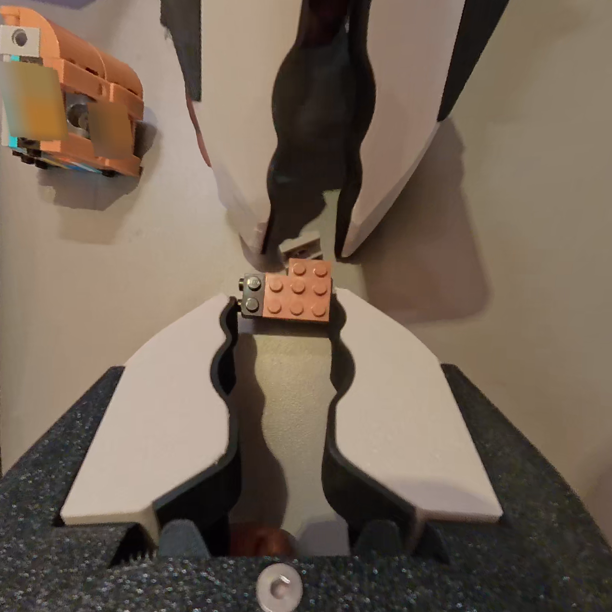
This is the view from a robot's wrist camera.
depth margin the spot at column 300, row 332 over the spot at column 416, row 352:
5.5 centimetres
viewer distance to the spot at column 449, row 202:
17.1 centimetres
nearest pick (the spot at column 266, row 446, the spot at column 330, row 204):
the spot at column 266, row 446
the spot at column 593, row 156/the spot at column 203, row 379 farther from lens:
the spot at column 593, row 156
true distance the spot at column 330, row 204 to the spot at column 416, row 352:
9.3 centimetres
